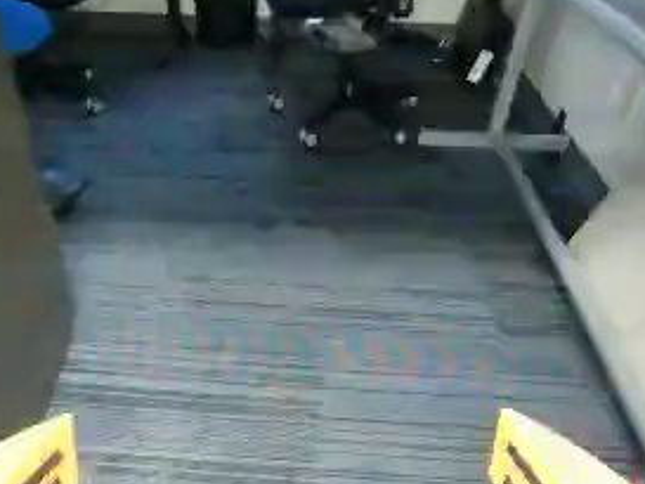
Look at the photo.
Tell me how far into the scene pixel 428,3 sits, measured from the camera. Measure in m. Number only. 3.236
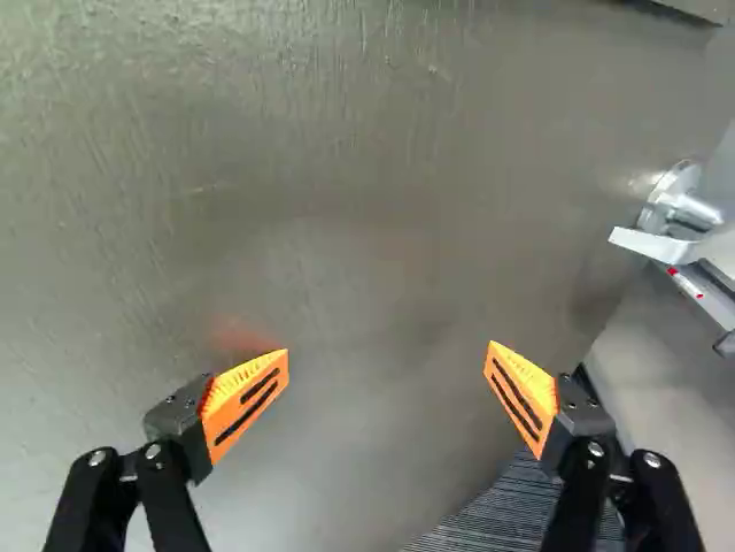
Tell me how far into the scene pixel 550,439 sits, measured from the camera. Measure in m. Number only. 0.117
